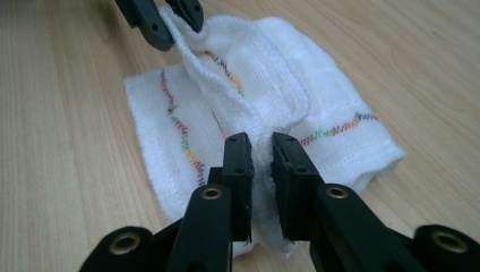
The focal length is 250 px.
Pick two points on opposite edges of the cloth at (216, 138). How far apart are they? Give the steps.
Actual size ≈ 14.4 cm
Opposite edges: (154, 190), (322, 50)
Size in pixels = √((322 - 154)² + (190 - 50)²) = 219 px
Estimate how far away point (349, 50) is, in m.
0.224
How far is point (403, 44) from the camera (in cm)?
23.3
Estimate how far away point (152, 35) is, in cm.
13.2
